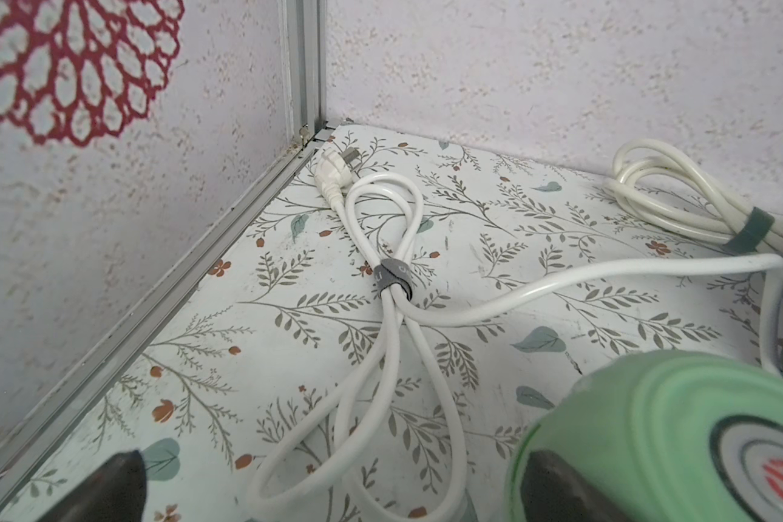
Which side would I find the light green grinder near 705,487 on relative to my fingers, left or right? My answer: right.
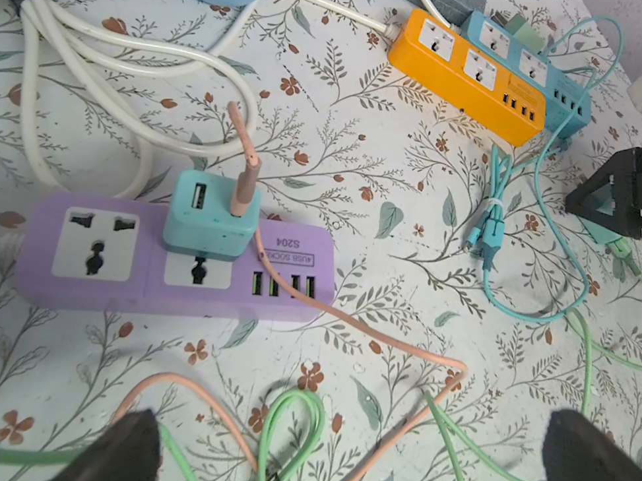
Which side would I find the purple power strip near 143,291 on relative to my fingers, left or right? My answer: left.
